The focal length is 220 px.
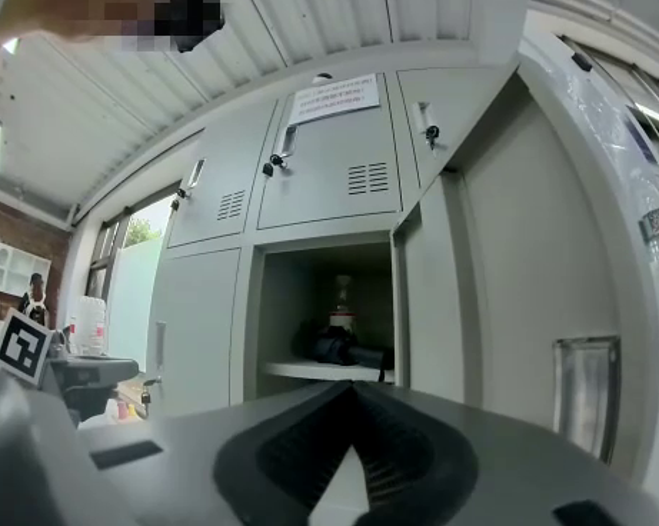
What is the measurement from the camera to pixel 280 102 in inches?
20.26

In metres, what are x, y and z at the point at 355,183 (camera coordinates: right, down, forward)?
(0.042, -0.137, 0.357)

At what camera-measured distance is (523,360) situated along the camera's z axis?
8.6 cm

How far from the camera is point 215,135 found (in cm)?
57.5

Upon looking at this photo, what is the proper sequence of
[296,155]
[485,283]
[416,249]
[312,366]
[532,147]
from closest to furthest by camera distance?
[532,147] < [485,283] < [416,249] < [312,366] < [296,155]

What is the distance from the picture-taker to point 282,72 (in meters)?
1.19

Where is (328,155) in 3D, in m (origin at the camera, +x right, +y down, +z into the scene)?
(-0.006, -0.210, 0.397)

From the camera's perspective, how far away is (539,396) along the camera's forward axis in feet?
0.23

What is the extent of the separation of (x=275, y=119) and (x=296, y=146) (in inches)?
5.88

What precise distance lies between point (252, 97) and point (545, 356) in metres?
1.79

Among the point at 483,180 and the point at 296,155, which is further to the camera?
the point at 296,155

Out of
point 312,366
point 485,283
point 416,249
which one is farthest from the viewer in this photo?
point 312,366

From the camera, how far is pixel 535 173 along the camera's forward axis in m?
0.08

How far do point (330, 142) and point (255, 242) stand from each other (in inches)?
9.70

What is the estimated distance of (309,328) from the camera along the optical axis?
47.5 cm

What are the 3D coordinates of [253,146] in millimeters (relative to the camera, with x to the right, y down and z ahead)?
(-188, -281, 483)

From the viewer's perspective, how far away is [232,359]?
0.34 metres

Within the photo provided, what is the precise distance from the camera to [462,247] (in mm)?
148

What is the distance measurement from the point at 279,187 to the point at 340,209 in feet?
0.47

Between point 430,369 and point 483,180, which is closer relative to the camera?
point 483,180

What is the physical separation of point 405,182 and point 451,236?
208 millimetres

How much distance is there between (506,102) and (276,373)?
1.439ft

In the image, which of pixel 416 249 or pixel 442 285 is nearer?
pixel 442 285
